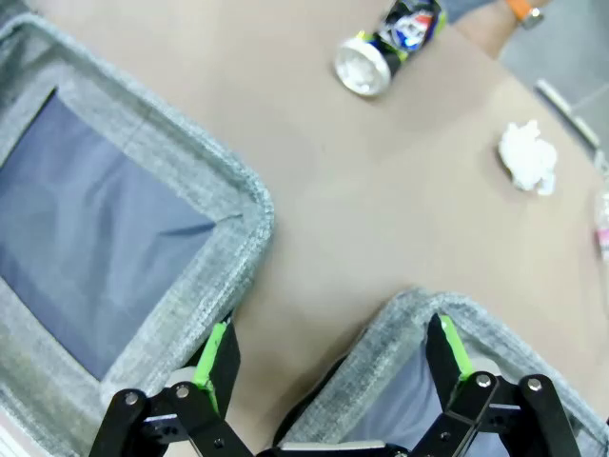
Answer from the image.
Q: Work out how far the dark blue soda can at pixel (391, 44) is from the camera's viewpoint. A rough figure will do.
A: roughly 9 in
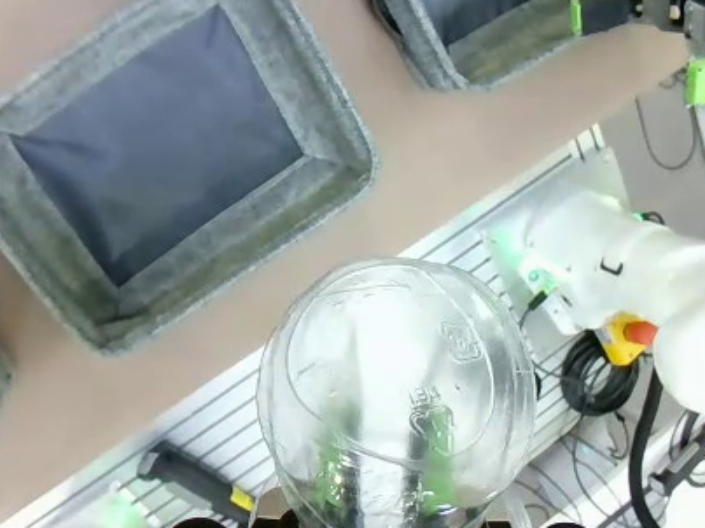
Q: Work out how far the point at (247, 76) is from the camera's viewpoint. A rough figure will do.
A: roughly 21 in
